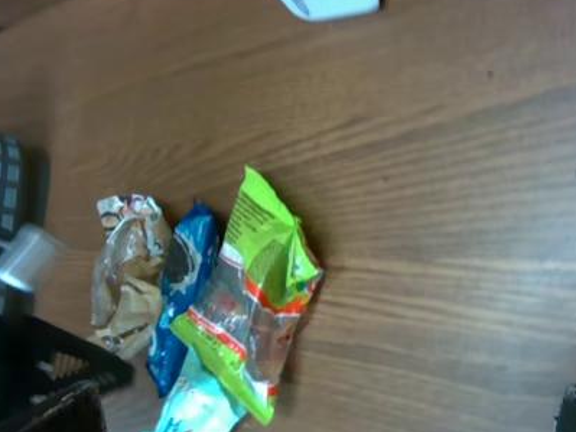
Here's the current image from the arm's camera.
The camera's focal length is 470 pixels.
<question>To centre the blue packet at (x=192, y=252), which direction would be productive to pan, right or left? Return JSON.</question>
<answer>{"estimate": "left"}</answer>
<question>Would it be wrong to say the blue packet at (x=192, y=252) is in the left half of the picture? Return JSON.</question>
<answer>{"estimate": "no"}</answer>
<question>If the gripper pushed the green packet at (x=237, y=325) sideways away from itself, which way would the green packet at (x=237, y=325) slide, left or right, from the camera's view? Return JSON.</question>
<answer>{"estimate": "left"}</answer>
